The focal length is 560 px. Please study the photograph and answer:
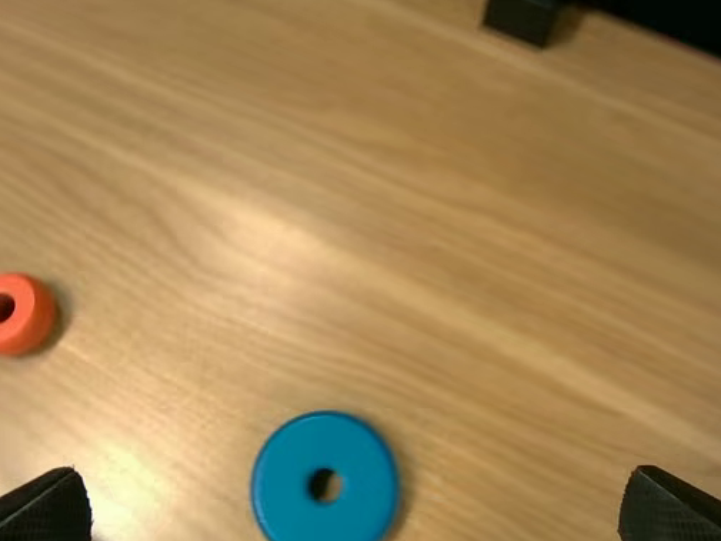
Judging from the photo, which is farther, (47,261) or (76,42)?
(76,42)

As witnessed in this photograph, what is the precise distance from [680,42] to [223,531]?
16.17 inches

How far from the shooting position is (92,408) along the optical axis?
0.893ft

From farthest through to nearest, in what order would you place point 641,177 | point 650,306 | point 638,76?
point 638,76
point 641,177
point 650,306

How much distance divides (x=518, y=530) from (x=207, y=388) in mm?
163

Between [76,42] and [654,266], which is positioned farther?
[76,42]

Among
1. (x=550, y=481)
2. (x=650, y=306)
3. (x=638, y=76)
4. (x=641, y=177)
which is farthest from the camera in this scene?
(x=638, y=76)

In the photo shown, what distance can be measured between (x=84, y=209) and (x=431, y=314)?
0.678 ft

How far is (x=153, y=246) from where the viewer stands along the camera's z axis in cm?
30.8

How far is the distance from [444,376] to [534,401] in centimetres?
4.6

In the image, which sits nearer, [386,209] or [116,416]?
[116,416]

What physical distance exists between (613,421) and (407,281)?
12.3 cm

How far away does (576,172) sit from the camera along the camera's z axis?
1.058 ft

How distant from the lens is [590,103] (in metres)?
0.34

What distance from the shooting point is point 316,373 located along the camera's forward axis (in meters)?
0.28

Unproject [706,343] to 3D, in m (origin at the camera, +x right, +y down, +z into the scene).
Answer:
(0.176, 0.037, 0.282)

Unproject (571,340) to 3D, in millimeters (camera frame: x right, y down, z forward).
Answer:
(108, 36, 283)

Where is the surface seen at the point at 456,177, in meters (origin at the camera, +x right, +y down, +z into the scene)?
(0.055, -0.053, 0.322)

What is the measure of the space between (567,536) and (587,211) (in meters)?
0.17

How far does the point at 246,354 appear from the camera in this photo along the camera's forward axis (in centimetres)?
28.3

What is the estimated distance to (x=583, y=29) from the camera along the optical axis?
364 millimetres

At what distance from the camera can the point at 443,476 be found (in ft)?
0.85

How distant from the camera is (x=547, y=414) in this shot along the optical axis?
26.9 centimetres
